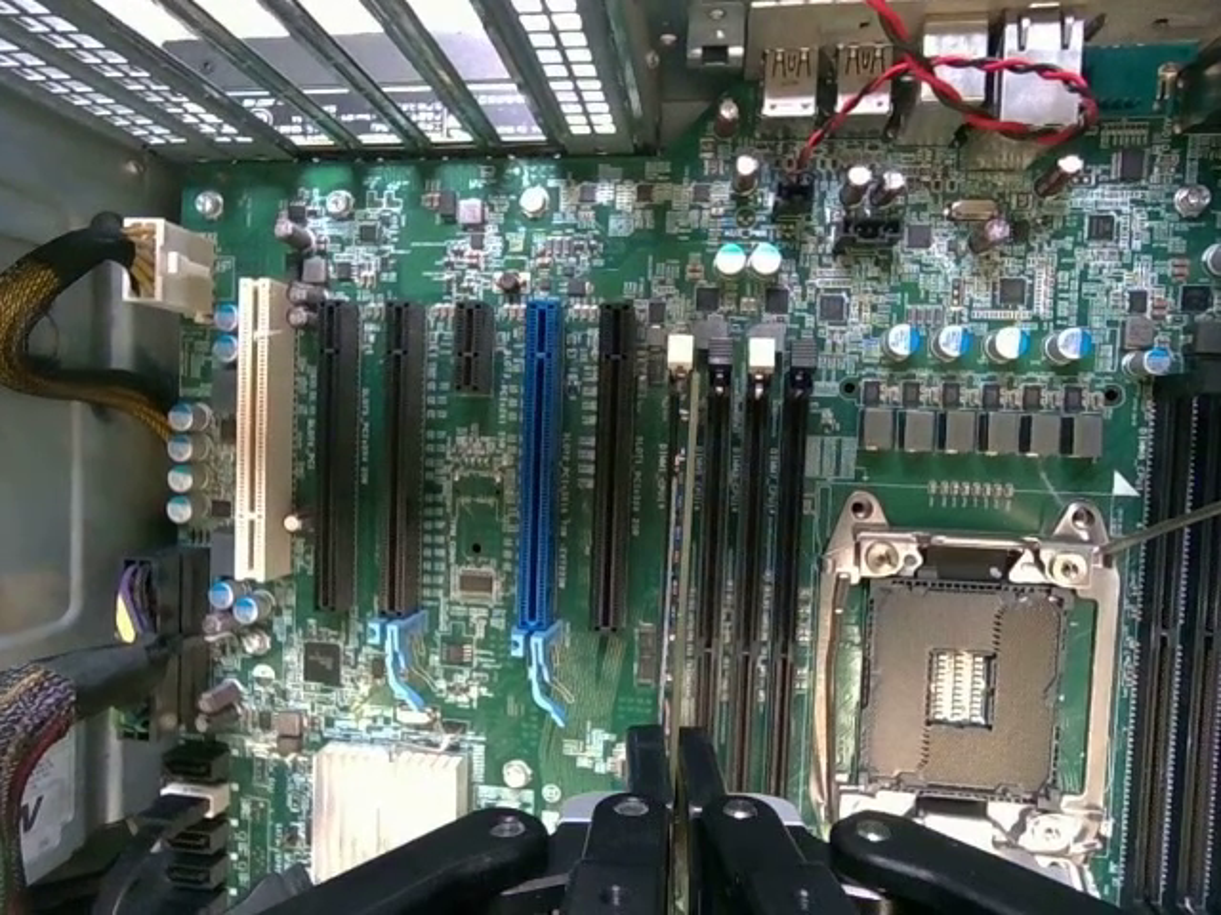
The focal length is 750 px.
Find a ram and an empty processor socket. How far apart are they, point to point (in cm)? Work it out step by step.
Ram: pixel (676, 574), depth ≈ 20.8 cm
Empty processor socket: pixel (966, 679), depth ≈ 20.1 cm
Offset across the image ≈ 8.3 cm
Depth offset = 20.8 − 20.1 = 0.7 cm
Distance = √(offset across the image² + depth offset²) = √(8.3² + 0.7²) = 8.3 cm
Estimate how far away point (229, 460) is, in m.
0.227
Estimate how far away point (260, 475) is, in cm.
21.2
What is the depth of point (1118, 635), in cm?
19.6
